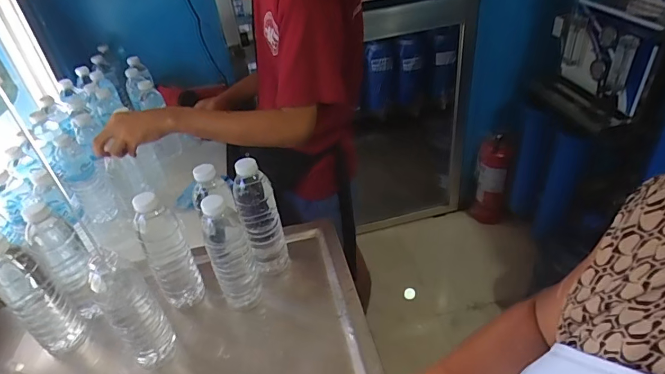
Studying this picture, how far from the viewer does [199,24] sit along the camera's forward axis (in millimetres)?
1393

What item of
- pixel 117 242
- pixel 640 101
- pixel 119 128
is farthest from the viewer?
pixel 640 101

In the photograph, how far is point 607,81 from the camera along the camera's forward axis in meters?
1.340

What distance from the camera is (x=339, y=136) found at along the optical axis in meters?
1.009

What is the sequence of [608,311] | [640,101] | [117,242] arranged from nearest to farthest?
[608,311] → [117,242] → [640,101]

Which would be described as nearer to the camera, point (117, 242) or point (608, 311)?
point (608, 311)

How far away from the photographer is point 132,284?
1.754ft

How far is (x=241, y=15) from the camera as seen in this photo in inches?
93.57

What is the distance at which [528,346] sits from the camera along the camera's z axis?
1.322 feet

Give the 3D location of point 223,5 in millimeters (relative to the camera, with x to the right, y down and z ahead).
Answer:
(-357, -597, 1373)

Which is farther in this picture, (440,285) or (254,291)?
(440,285)

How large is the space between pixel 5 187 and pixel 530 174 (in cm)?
152.2

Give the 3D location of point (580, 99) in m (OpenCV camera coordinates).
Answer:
(0.878, -0.308, 1.478)

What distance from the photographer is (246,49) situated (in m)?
1.462

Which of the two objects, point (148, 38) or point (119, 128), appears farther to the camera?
point (148, 38)

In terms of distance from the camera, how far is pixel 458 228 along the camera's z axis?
1.991 meters

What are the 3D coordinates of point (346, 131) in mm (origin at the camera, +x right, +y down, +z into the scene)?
(33, -136, 1018)

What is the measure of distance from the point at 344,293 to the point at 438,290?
121.8 cm

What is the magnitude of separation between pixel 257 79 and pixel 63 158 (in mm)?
451

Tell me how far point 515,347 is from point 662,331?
0.208 metres

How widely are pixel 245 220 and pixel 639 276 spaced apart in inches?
20.64

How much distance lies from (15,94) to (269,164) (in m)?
0.650

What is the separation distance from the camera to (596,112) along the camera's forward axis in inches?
54.98
